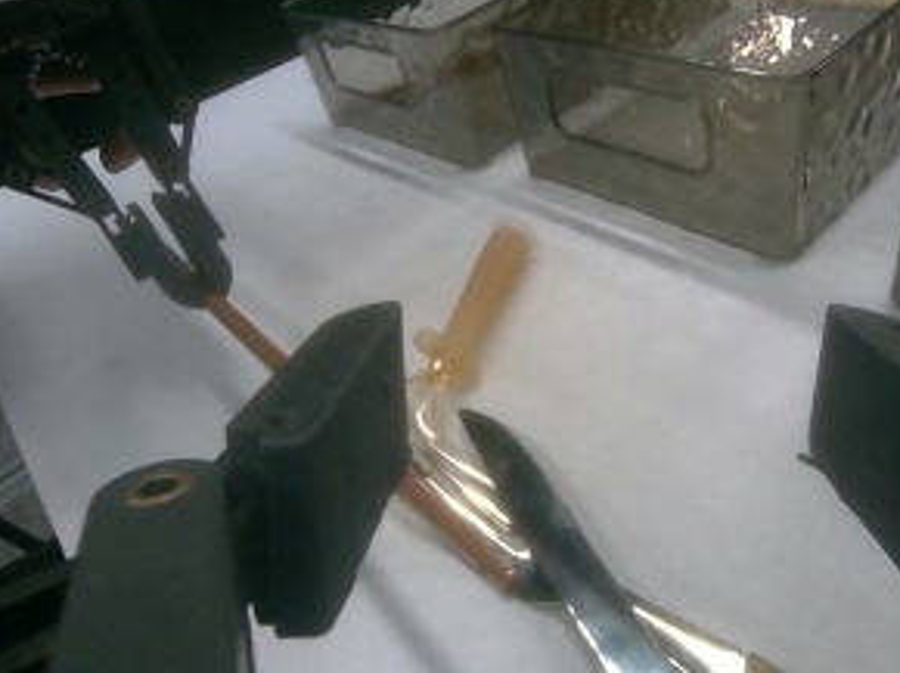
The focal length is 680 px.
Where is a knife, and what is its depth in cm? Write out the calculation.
Position in the image: (597, 600)
Endpoints: (538, 559), (582, 530)
Apparent size = √((582 - 538)² + (559 - 530)²) = 53 px
Physical size ≈ 1.5 cm
Distance from the camera = focal length · physical size / apparent size = 680 · 1.5 / 53 = 19.2 cm
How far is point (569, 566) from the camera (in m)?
0.18
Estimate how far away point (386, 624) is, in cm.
18.3
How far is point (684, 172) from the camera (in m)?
0.27
